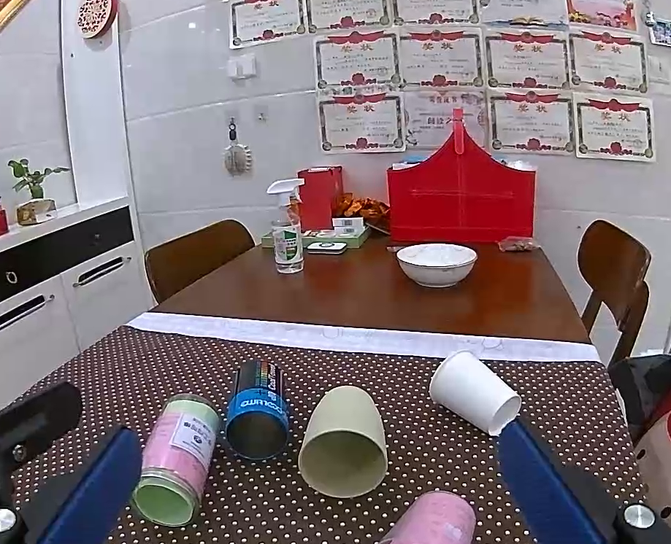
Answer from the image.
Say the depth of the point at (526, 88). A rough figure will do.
121 cm
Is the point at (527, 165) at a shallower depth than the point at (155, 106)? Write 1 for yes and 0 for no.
1
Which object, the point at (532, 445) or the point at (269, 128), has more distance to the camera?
The point at (269, 128)
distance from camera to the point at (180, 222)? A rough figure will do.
168 cm
